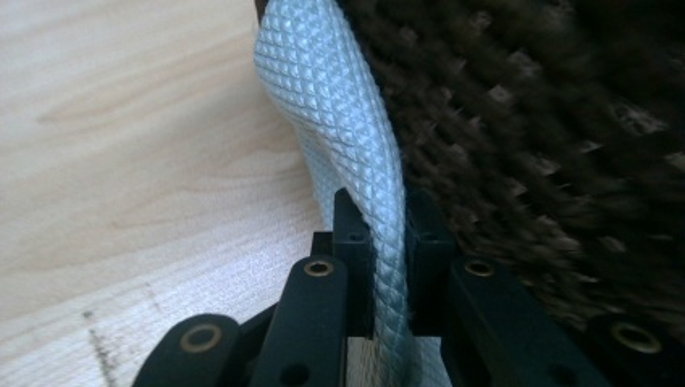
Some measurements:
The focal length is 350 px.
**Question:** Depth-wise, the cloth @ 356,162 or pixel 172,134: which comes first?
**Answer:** the cloth @ 356,162

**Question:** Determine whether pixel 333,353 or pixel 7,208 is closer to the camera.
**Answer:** pixel 333,353

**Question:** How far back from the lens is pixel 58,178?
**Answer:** ~13.1 cm

